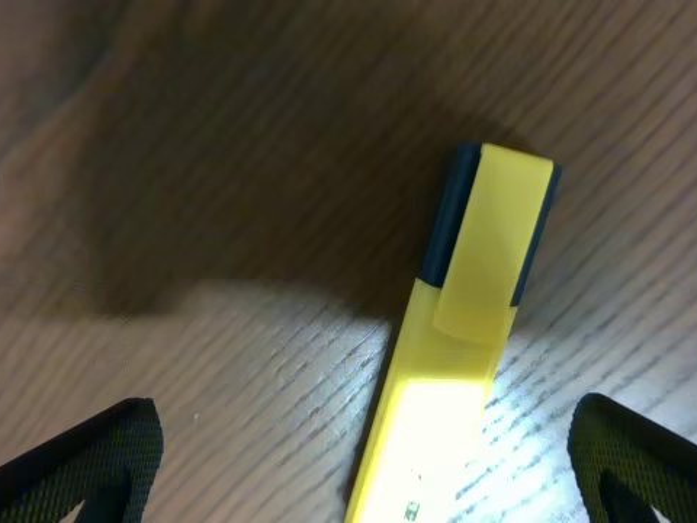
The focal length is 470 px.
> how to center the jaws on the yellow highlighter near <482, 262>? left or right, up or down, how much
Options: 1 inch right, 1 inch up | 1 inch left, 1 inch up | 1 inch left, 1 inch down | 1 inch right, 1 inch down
1 inch right, 1 inch up
